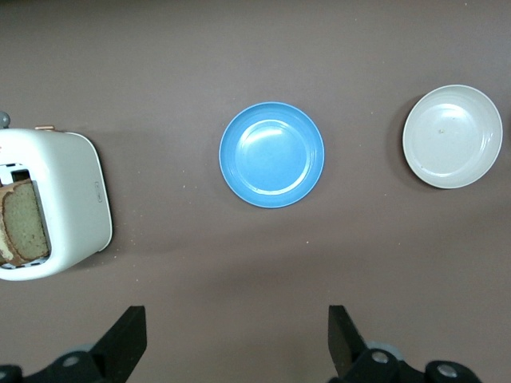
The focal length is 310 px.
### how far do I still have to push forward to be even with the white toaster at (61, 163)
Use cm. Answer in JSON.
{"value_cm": 30.9}

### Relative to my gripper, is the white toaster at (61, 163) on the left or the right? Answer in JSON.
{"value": "left"}

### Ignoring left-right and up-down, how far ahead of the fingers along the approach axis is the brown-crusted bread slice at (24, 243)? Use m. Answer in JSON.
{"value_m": 0.240}

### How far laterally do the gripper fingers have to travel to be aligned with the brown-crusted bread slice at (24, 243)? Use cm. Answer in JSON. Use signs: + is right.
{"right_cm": -29.9}

